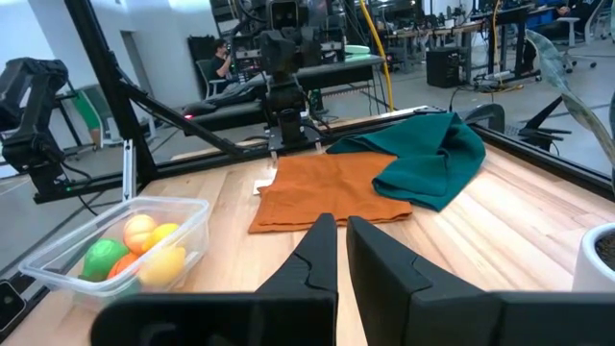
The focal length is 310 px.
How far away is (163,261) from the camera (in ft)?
1.14

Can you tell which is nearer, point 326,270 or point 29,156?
point 326,270

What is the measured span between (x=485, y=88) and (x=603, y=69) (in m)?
1.11

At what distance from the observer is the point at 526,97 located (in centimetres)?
334.6

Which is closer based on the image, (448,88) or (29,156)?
(29,156)

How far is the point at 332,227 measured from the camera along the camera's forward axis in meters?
0.10

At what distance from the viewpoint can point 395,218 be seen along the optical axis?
421 millimetres

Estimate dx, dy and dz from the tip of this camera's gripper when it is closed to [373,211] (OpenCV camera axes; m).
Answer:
(0.086, 0.031, 0.333)

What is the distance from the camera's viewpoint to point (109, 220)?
1.430 feet

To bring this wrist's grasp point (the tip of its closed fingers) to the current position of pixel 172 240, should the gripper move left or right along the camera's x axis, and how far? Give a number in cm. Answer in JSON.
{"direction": "left", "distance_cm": 15.9}

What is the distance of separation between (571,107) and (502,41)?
4.74 m

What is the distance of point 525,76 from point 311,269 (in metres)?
4.82

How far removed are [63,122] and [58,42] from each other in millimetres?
922

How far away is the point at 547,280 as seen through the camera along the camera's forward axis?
289 mm

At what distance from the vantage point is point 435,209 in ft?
1.39

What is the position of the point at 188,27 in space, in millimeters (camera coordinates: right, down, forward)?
(-1814, -2336, 4861)

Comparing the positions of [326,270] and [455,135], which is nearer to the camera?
[326,270]

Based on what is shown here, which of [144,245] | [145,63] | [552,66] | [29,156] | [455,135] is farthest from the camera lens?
[145,63]

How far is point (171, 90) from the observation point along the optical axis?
5.07 m

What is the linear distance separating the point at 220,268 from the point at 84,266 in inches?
6.25

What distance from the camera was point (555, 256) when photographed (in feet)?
1.03

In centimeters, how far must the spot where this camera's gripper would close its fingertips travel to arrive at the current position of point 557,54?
19.0

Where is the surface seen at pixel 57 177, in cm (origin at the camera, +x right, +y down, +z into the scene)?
(-58.7, 0.2, 73.4)

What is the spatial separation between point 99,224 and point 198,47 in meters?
5.21

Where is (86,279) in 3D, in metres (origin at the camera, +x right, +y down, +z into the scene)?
(-0.258, 0.121, 0.366)

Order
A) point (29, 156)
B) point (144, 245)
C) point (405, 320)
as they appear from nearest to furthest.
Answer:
1. point (405, 320)
2. point (144, 245)
3. point (29, 156)

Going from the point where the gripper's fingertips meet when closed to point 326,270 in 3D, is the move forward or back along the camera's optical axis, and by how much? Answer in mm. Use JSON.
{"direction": "back", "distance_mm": 42}
